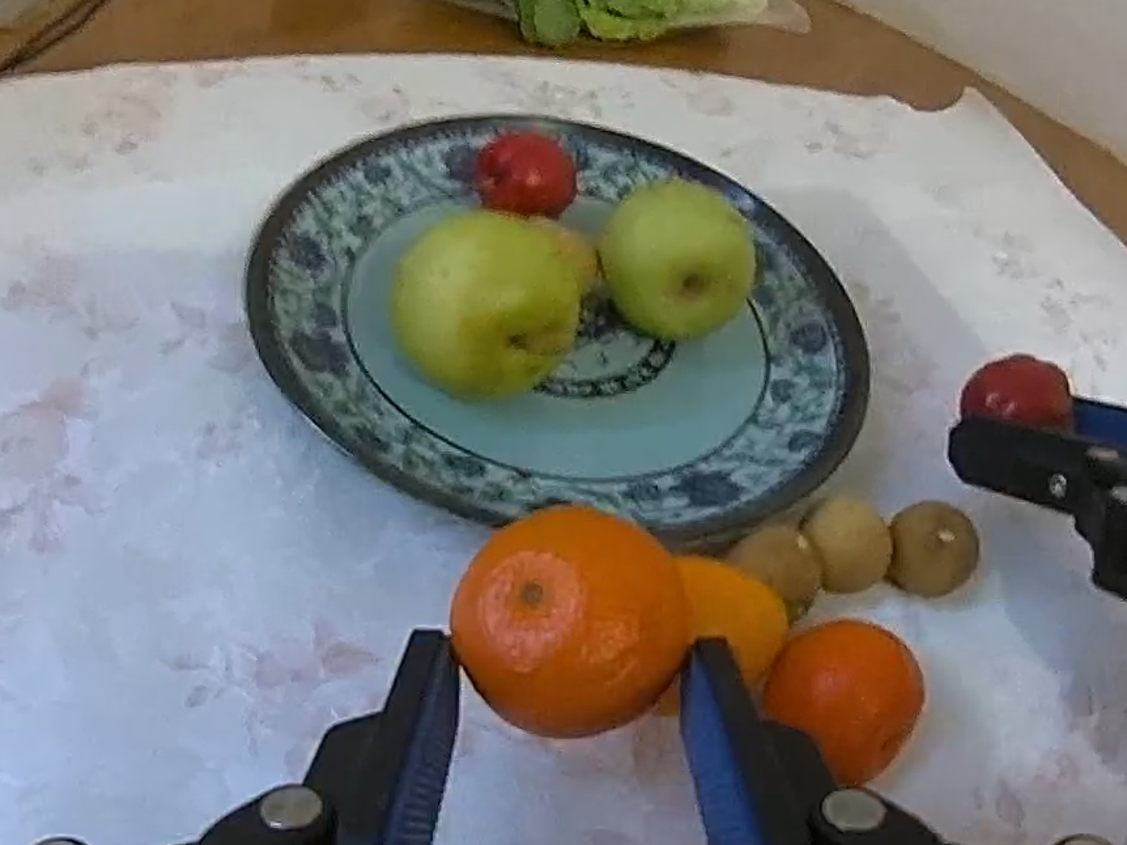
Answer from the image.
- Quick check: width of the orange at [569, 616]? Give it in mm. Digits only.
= 34
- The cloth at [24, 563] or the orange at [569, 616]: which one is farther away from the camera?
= cloth
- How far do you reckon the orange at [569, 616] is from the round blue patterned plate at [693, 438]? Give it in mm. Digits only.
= 111
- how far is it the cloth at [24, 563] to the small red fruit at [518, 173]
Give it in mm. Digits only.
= 172
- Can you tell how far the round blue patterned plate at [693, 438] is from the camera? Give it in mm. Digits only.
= 205
